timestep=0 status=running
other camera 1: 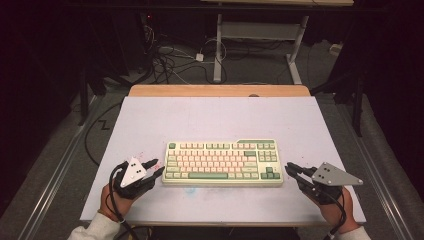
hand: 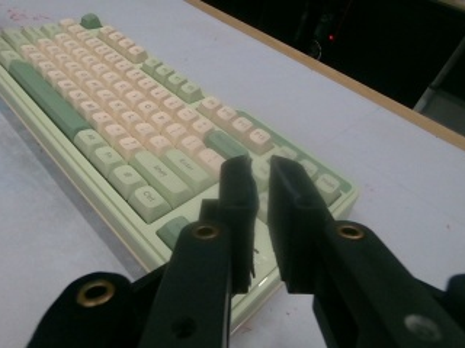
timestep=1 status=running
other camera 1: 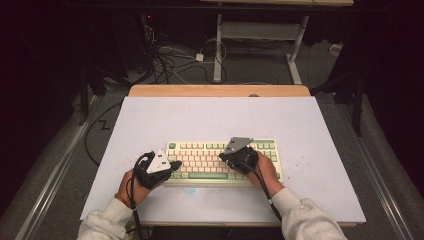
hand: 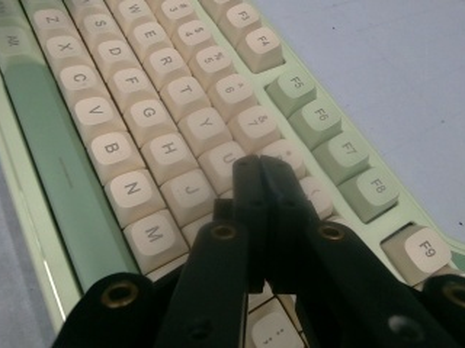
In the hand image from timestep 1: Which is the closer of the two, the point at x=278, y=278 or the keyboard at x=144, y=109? The point at x=278, y=278.
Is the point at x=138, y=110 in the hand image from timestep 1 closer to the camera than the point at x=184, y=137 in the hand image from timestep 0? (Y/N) Y.
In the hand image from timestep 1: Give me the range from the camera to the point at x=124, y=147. 12.1 centimeters.
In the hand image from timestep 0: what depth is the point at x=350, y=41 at 181.1 centimeters.
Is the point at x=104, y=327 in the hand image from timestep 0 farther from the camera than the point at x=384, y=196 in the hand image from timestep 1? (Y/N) N.
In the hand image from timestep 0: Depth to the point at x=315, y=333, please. 18.2 centimeters.
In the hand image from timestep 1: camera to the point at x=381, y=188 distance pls 12.3 centimeters.
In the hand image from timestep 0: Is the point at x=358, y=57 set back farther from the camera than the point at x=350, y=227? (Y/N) Y.
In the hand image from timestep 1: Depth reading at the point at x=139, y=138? 12.7 centimeters.
